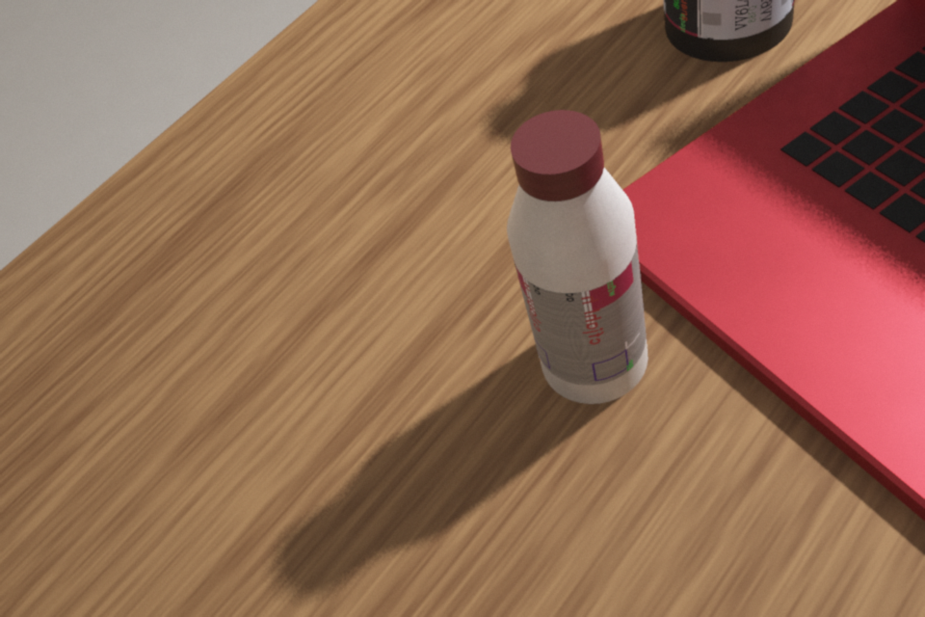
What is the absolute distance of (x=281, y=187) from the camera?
524 millimetres

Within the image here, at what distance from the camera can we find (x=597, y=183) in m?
0.320

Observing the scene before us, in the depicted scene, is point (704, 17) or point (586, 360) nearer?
point (586, 360)

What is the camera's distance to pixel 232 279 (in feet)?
1.608

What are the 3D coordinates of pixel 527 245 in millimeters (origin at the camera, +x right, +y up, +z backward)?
(23, 22, -334)

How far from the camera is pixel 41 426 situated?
0.458m

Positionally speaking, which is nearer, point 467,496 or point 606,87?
point 467,496

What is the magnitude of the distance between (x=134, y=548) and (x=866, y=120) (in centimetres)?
38.4

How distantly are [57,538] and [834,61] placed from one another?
1.418 feet

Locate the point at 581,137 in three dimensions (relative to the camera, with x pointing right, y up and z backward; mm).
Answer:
(39, 56, -313)

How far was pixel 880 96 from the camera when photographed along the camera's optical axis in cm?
45.6

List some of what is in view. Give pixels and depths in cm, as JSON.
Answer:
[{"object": "bottle", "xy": [576, 259], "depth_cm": 32.9}]

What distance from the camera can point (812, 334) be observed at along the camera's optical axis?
1.267ft

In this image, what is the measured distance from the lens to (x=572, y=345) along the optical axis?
36.9 centimetres

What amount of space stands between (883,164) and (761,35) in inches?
4.29

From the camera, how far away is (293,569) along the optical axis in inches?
15.17

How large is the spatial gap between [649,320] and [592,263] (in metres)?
0.101

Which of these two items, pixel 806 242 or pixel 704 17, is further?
pixel 704 17
